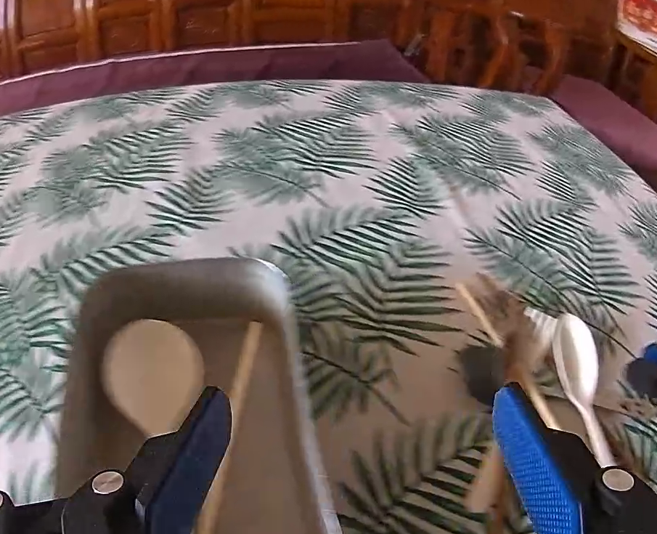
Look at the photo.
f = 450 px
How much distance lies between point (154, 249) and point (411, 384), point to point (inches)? Around 8.6 inches
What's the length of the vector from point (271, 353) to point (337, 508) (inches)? Around 4.1 inches
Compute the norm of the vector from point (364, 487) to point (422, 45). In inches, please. Around 42.9 inches
